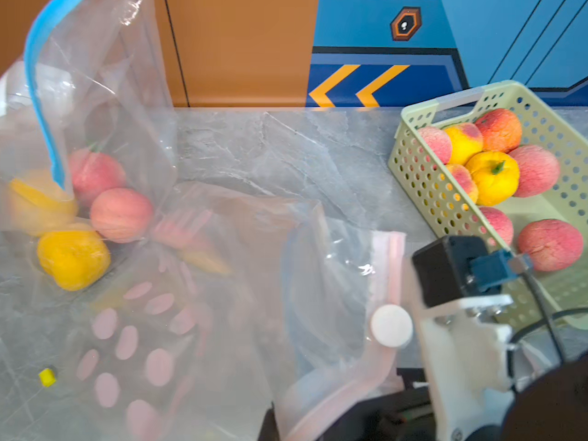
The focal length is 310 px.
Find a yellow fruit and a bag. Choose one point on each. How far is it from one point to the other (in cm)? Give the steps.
Yellow fruit: at (492, 166), depth ≈ 40.1 cm
Bag: at (41, 120), depth ≈ 22.5 cm
Gap across the image ≈ 44.6 cm
Depth gap = 40.1 - 22.5 = 17.6 cm
Straight-line distance = sqrt(gap across the image^2 + depth gap^2) = sqrt(44.6^2 + 17.6^2) = 47.9 cm
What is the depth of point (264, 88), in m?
0.519
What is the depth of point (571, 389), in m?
0.080
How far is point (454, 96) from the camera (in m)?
0.425
